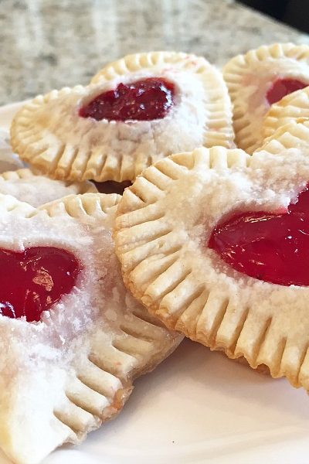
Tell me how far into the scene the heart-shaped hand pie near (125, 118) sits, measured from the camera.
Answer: 344 mm
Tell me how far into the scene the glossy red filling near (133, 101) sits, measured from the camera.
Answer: 347 mm
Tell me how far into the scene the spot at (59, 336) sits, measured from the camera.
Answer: 279 mm
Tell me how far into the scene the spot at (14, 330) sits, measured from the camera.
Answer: 275 mm
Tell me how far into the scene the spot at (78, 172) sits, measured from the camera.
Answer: 341 mm
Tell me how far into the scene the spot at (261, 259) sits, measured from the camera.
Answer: 279 mm
